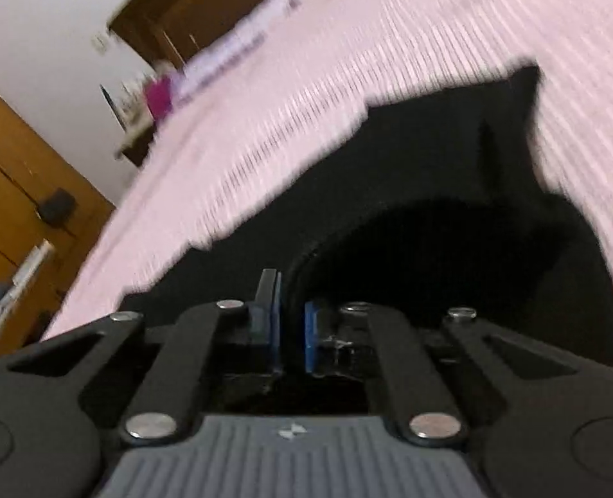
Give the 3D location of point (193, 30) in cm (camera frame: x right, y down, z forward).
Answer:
(-53.2, -100.7, 203.5)

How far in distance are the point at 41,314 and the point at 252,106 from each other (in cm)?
80.8

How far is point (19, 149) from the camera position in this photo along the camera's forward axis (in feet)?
7.988

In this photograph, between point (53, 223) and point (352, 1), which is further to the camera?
point (53, 223)

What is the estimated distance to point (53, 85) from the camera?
7.841ft

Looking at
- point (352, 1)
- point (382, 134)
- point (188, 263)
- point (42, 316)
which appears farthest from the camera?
point (42, 316)

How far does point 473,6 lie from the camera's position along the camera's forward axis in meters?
0.431

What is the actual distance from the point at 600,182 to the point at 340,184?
0.211 m

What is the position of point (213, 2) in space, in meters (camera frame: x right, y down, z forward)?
(-0.423, -1.106, 1.945)

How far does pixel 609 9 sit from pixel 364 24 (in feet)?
1.563

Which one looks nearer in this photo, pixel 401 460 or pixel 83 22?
pixel 401 460

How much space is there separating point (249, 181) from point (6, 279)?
6.970ft

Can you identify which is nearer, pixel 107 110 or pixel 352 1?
pixel 352 1

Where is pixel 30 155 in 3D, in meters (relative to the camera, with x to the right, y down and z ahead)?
(-1.642, -0.509, 2.489)

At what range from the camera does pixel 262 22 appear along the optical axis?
1.544 meters

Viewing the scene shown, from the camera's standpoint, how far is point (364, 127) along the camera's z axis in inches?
15.91

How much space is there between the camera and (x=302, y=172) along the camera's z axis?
442 millimetres

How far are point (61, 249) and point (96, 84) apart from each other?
36.76 inches

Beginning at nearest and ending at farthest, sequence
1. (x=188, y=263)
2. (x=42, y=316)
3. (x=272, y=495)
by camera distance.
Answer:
(x=272, y=495) → (x=188, y=263) → (x=42, y=316)

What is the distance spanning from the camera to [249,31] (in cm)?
159.5

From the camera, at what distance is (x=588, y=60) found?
25.3 centimetres

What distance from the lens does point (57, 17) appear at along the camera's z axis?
83.89 inches

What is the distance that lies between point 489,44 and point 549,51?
79 mm
